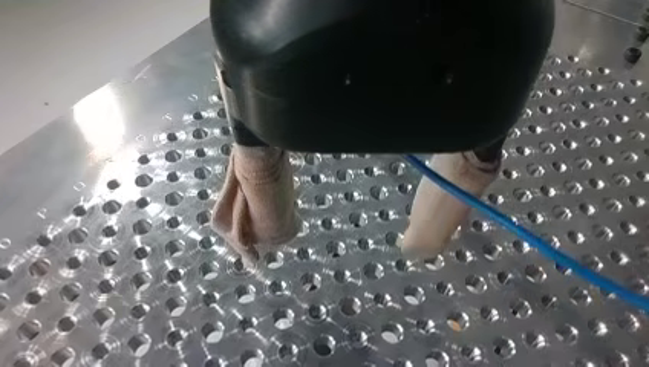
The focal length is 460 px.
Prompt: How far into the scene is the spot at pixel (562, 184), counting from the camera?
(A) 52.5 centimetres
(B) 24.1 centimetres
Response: B

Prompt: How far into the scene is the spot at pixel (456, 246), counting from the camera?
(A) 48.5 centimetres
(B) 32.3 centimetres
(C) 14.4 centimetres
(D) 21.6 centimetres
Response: D

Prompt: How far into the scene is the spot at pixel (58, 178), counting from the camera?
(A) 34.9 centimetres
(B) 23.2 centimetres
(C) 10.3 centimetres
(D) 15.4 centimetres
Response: B

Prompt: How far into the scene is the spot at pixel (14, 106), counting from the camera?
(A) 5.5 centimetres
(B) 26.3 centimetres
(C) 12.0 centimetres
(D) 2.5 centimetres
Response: B

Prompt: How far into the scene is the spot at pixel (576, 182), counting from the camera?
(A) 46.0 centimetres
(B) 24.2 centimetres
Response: B

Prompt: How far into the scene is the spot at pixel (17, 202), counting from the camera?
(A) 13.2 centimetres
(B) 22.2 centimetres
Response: B

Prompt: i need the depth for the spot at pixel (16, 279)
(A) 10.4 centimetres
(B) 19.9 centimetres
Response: B

